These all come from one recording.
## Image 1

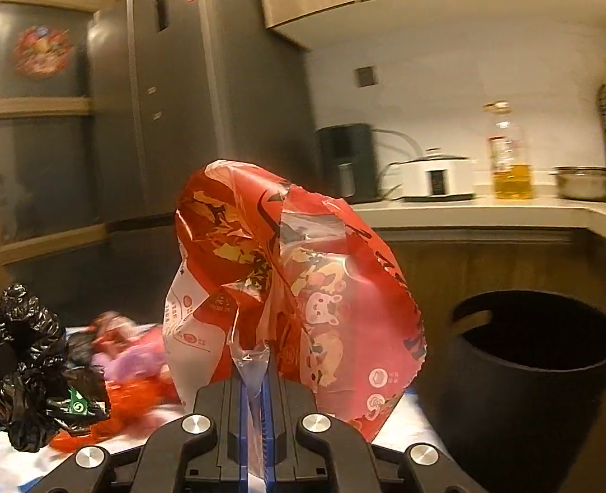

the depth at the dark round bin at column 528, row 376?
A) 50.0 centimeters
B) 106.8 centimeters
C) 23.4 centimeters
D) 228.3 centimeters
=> C
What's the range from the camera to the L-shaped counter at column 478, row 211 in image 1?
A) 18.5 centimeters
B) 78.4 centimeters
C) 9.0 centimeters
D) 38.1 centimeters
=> B
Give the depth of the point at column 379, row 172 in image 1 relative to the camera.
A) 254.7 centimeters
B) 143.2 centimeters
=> B
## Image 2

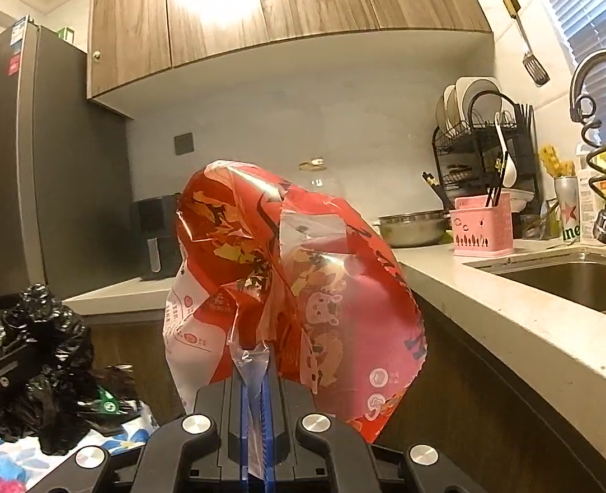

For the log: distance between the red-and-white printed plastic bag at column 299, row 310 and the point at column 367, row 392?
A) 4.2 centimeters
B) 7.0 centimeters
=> A
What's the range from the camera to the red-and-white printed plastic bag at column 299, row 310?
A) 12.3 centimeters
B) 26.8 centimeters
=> A
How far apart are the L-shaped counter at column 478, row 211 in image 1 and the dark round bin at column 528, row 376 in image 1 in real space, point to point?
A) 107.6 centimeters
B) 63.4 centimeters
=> B
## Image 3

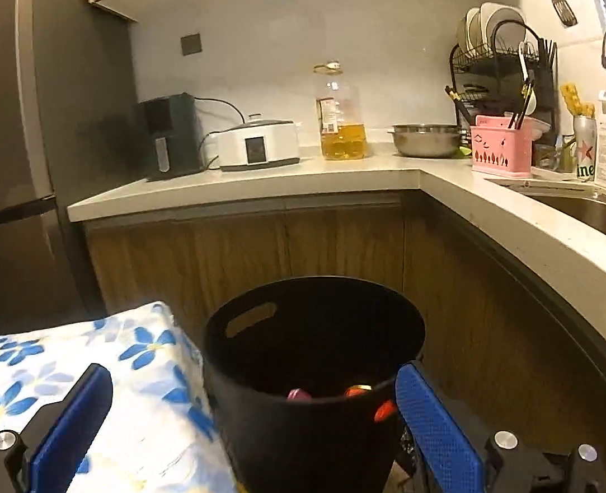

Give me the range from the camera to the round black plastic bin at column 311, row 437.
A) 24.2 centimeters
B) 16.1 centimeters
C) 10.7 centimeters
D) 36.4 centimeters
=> A
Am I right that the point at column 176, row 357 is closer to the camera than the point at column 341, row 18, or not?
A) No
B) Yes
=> B
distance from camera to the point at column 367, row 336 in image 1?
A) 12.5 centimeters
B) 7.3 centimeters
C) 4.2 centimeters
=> A
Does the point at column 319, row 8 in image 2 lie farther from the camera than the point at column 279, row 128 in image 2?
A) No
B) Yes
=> A
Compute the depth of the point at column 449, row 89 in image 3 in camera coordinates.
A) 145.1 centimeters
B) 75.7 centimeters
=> B
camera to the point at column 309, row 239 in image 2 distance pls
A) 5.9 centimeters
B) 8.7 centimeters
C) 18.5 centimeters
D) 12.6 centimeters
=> D
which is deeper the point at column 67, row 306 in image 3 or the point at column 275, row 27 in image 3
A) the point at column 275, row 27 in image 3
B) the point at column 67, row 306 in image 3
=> A
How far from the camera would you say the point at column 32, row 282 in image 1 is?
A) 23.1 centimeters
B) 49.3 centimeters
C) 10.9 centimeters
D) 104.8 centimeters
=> D
